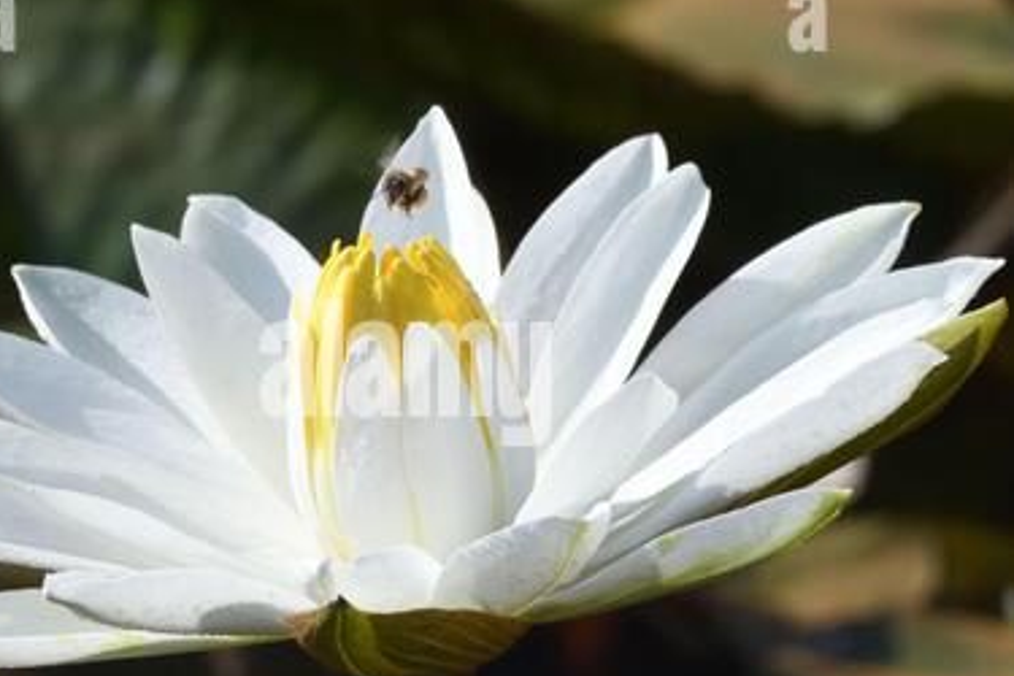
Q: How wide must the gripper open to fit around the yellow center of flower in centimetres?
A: Roughly 2.5 centimeters.
